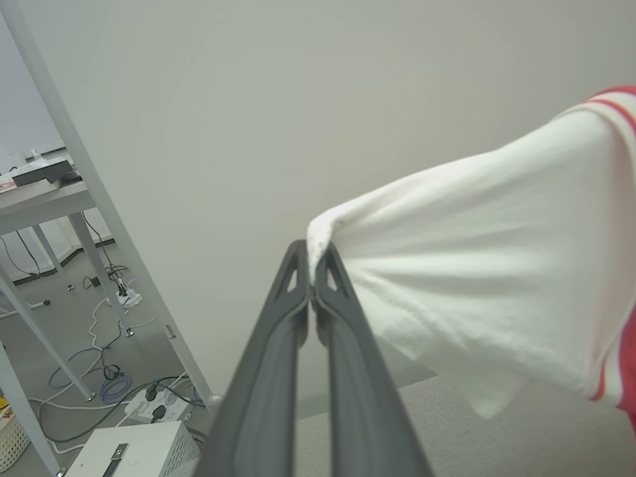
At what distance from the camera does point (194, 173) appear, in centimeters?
51.6 cm.
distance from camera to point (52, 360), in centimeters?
142.1 cm.
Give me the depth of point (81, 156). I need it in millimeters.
490 mm.
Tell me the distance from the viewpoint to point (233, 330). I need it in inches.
25.7 in.
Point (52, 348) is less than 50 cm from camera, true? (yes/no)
No.
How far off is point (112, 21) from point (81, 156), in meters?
0.209 m.
